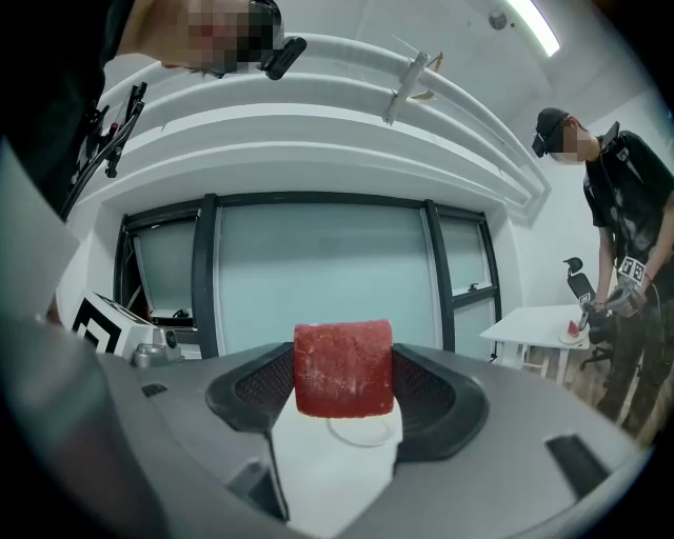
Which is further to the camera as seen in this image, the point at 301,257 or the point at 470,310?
the point at 470,310

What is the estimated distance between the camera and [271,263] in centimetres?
94.2

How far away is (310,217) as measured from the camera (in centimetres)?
104.2

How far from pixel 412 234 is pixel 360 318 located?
0.782 m

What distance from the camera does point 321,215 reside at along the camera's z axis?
106.1 cm

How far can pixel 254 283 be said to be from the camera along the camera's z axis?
0.901 metres

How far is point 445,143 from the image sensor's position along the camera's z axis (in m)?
0.843

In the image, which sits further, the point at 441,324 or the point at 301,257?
the point at 441,324

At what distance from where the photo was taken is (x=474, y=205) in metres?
1.251

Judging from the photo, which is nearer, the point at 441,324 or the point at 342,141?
the point at 342,141

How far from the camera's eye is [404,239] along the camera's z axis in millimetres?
1186

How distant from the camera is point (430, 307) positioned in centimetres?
115.8

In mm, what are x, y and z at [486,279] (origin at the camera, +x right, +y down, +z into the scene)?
(1587, 127, 1361)

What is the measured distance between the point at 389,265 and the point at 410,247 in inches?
9.93

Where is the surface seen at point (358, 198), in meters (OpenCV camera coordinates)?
(0.139, -0.503, 1.093)

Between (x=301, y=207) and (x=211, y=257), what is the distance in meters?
0.664

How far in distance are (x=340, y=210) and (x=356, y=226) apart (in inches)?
6.55

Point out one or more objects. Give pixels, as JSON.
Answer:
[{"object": "plate", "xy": [363, 431]}, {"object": "meat", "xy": [344, 368]}]
